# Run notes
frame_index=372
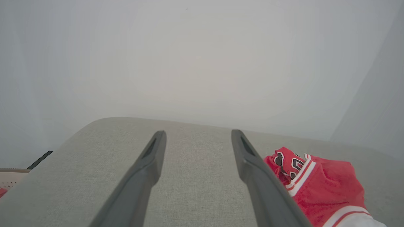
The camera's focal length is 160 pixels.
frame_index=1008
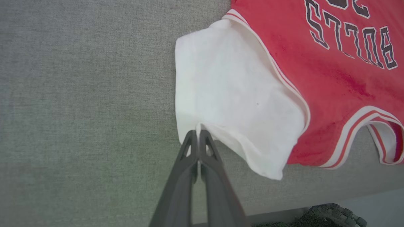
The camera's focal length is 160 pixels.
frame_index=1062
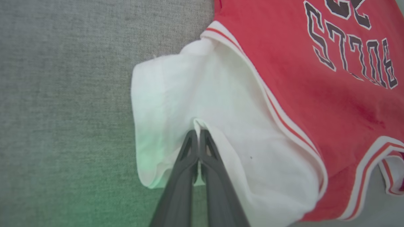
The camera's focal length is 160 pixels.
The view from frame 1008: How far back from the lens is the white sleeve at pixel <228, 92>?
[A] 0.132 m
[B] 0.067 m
[A] 0.132 m

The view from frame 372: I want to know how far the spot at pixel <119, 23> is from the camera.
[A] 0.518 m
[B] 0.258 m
[A] 0.518 m

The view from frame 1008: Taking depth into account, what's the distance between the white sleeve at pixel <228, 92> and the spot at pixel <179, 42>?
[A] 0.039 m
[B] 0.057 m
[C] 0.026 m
[B] 0.057 m

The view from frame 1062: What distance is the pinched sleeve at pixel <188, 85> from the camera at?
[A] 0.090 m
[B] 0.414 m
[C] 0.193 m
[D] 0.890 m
[A] 0.090 m

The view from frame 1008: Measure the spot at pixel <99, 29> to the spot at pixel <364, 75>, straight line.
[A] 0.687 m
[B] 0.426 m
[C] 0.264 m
[C] 0.264 m

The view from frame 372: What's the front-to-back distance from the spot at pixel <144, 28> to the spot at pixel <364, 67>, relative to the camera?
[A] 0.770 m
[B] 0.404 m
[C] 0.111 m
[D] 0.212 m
[C] 0.111 m

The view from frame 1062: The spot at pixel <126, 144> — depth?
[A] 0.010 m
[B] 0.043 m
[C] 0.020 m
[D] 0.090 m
[D] 0.090 m

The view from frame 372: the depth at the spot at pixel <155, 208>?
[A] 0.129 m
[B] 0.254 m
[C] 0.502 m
[B] 0.254 m

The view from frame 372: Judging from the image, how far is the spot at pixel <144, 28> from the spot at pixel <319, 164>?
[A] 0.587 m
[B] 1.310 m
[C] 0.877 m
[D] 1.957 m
[A] 0.587 m

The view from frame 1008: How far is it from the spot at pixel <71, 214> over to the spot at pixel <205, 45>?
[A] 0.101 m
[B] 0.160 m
[B] 0.160 m

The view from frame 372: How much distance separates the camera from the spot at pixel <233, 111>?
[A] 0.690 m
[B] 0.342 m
[A] 0.690 m

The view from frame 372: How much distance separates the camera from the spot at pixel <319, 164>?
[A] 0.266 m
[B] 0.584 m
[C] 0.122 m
[A] 0.266 m

